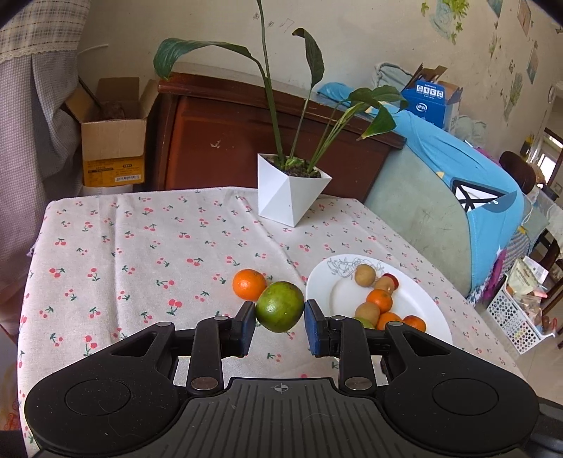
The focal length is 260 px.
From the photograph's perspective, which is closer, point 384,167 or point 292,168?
point 292,168

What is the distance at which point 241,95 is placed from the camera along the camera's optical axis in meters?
0.302

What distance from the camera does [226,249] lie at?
0.307 metres

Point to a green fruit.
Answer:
[280,307]

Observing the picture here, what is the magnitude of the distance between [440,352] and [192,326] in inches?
7.48

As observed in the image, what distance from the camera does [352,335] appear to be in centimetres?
8.8

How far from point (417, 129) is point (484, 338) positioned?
0.433 metres

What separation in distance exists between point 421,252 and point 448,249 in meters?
0.066

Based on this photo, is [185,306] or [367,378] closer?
[367,378]

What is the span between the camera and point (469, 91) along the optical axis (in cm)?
101.5

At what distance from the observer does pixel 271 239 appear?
0.346 m

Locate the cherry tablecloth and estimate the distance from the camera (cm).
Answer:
(141, 247), 25.8 cm

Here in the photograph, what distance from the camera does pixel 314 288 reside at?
27.9 cm

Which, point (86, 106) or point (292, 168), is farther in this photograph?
point (86, 106)

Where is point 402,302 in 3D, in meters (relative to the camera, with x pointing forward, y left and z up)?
(0.318, -0.159, -0.079)

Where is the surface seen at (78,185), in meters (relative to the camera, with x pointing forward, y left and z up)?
(0.387, 0.395, 0.113)

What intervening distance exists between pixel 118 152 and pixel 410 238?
0.601 metres

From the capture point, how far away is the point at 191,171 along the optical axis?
1.187 ft

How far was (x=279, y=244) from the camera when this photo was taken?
339 mm
